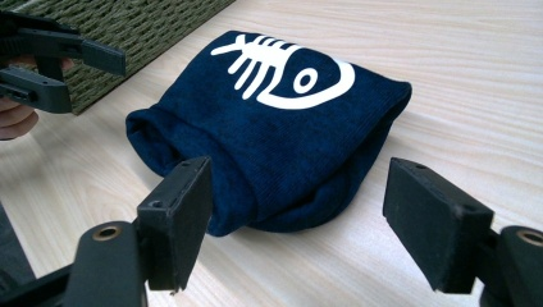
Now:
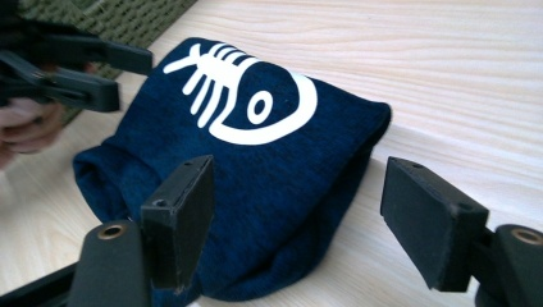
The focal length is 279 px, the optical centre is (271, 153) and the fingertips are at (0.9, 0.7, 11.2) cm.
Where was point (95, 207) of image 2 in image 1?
[147, 157]
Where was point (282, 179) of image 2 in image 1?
[326, 131]
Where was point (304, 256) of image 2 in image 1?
[339, 194]
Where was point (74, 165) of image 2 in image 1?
[127, 122]
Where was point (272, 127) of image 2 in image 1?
[316, 94]
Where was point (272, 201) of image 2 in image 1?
[317, 147]
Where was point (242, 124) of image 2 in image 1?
[289, 94]
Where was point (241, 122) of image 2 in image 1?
[287, 92]
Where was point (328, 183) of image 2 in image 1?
[364, 133]
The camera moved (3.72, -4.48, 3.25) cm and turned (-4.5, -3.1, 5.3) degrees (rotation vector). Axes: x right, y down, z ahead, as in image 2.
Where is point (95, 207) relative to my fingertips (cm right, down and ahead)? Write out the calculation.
Match in image 1: (147, 157)
Lens distortion: small
Corrected for the turn = (147, 157) rotated by (4.5, 3.1, -5.3) degrees = (164, 146)
Disparity in x = 164 - 95 = 69 px
Pixels from centre = 164 - 271 = -107 px
Depth = (focal length · move right - pixels from centre · move ahead) / disparity = (279 · 3.72 - (-107) · 3.25) / 69 = (1037.88 - (-347.75)) / 69 = 1385.63 / 69 = 20.1 cm
Right of the camera ≈ -12.8 cm
Down from the camera ≈ 4.0 cm
From the fingertips = (right, down, depth) - fingertips = (-12.8, 4.0, 20.1) - (0.9, 0.7, 11.2) = (-13.7, 3.3, 8.9) cm
Between the fingers? no
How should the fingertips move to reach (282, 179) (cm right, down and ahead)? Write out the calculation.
Match in image 1: (326, 131)
Lens distortion: small
Corrected for the turn = (326, 131) rotated by (4.5, 3.1, -5.3) degrees = (339, 103)
Disparity in y = 103 - 179 = -76 px
Pixels from centre = 103 - 153 = -50 px
Depth = (focal length · move down - pixels from centre · move ahead) / disparity = (279 · (-4.48) - (-50) · 3.25) / (-76) = (-1249.92 - (-162.5)) / (-76) = -1087.42 / (-76) = 14.3 cm
Right of the camera = (x - centre x) · depth / focal length = (282 - 271) · 14.3 / 279 = 0.6 cm
Down from the camera = (y - centre y) · depth / focal length = (179 - 153) · 14.3 / 279 = 1.3 cm
From the fingertips = (right, down, depth) - fingertips = (0.6, 1.3, 14.3) - (0.9, 0.7, 11.2) = (-0.3, 0.6, 3.1) cm
Between the fingers? no
